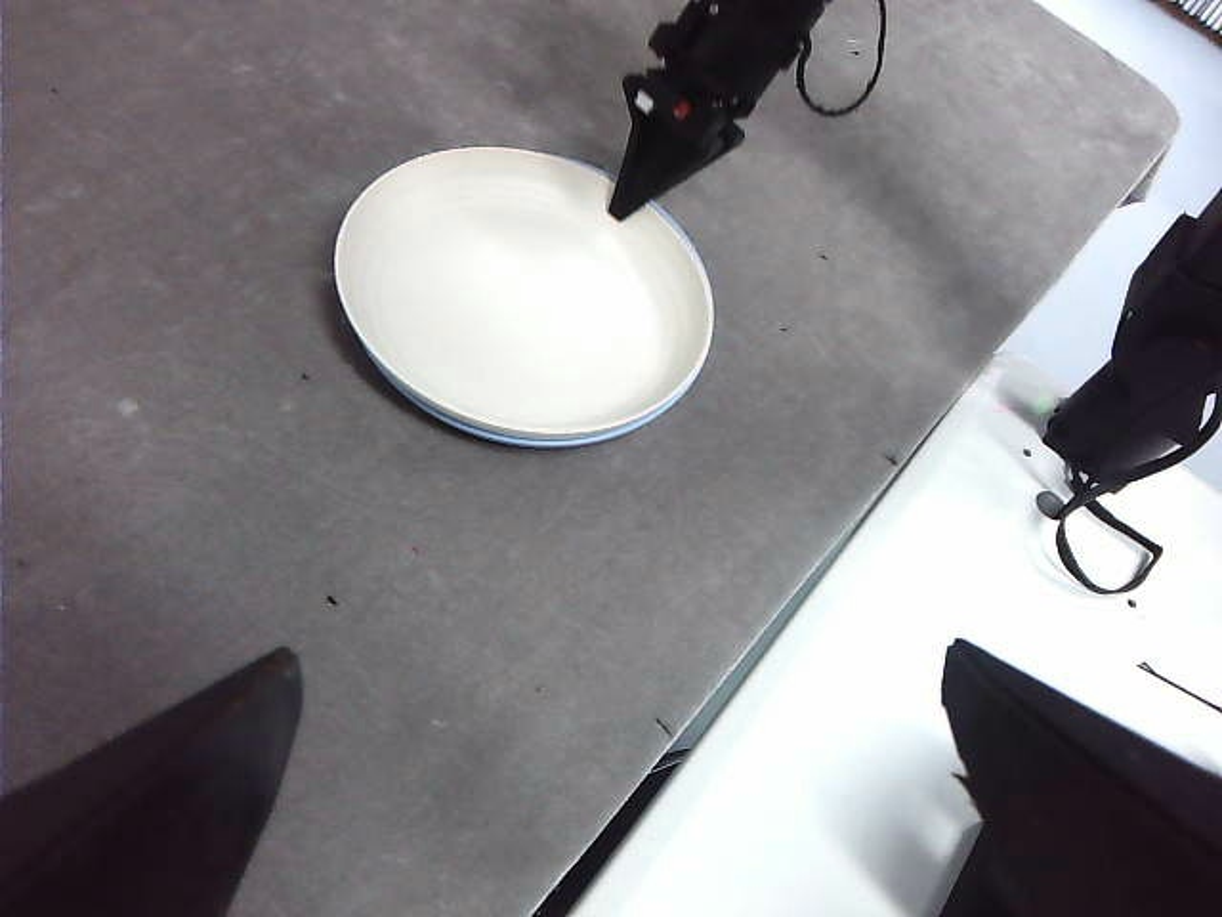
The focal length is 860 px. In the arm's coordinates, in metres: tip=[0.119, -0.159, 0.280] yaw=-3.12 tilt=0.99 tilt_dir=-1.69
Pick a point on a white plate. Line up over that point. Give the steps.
White plate: pixel (512, 287)
Where the gripper would land: below the image
Offset right in the image ≈ -0.016 m
Offset up in the image ≈ 0.321 m
Image right, in the arm's axes = (cos(yaw), sin(yaw)) = (cos(-3.12), sin(-3.12)) = (-1.000, -0.022)
Image up, in the arm's axes = (-sin(yaw), cos(yaw)) = (0.022, -1.000)
Move = offset right · image right + offset up · image up = -0.016 · (-1.000, -0.022) + 0.321 · (0.022, -1.000) = (0.023, -0.321) m
New position = tip + move = (0.119, -0.159) + (0.023, -0.321) = (0.142, -0.480) m
Distance to move = √(0.023² + (-0.321)²) = 0.322 m
Lined up already (within 0.02 m)? 0.322 ≥ 0.02, so no
